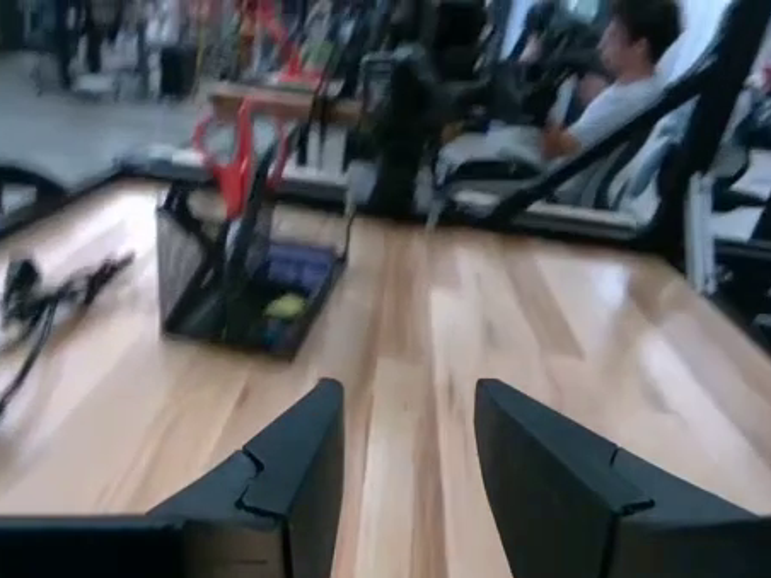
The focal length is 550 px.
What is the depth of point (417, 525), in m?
0.279
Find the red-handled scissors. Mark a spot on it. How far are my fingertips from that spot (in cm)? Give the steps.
Where the fingertips would meet: pixel (418, 409), depth ≈ 11.0 cm
Red-handled scissors: pixel (232, 171), depth ≈ 42.8 cm
Forward = object depth − fingertip depth = 42.8 − 11.0 = 31.8 cm
Right of the fingertips ≈ -11.5 cm
Down from the fingertips ≈ -12.9 cm
Straight-line distance = √(forward² + right² + down²) = √(31.8² + (-11.5)² + (-12.9)²) = 36.2 cm
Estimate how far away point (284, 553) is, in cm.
5.7
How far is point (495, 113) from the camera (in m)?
0.511
